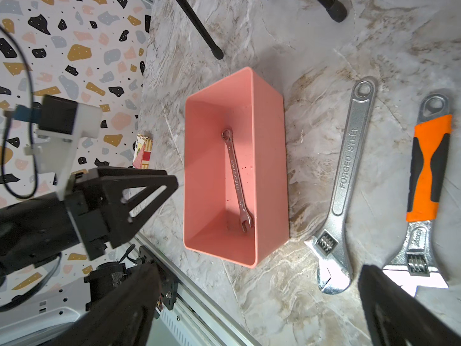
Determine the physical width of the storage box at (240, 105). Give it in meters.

0.163 meters

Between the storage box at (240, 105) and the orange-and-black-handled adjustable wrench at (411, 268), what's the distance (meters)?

0.315 meters

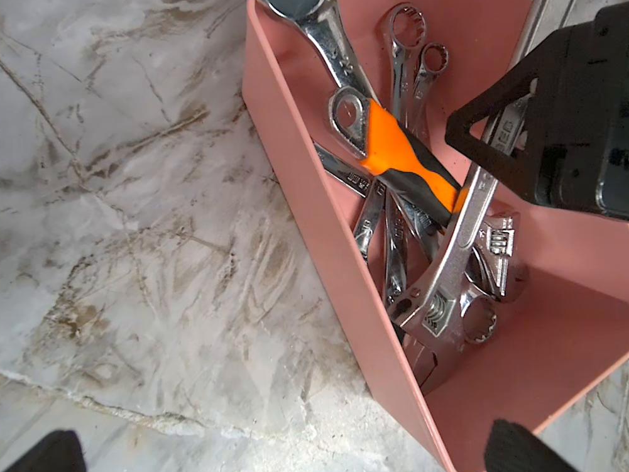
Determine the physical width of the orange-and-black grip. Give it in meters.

0.026 meters

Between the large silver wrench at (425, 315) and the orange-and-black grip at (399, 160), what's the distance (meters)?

0.085 meters

